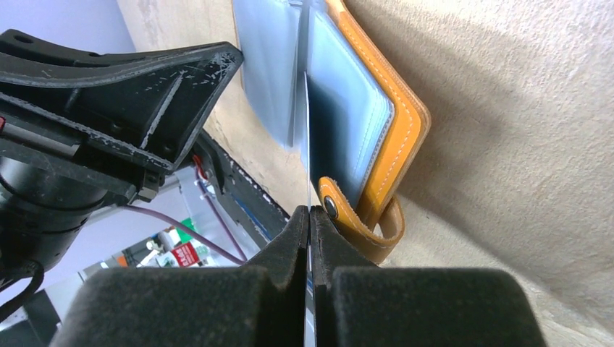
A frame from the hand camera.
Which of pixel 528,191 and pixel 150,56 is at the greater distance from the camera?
pixel 150,56
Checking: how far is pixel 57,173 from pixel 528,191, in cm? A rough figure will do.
around 21 centimetres
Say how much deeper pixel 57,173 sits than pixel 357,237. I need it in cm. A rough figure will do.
around 4 centimetres
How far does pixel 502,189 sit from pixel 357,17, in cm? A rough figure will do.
around 8 centimetres
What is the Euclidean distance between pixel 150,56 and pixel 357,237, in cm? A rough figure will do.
around 15 centimetres
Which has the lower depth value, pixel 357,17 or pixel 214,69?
pixel 357,17
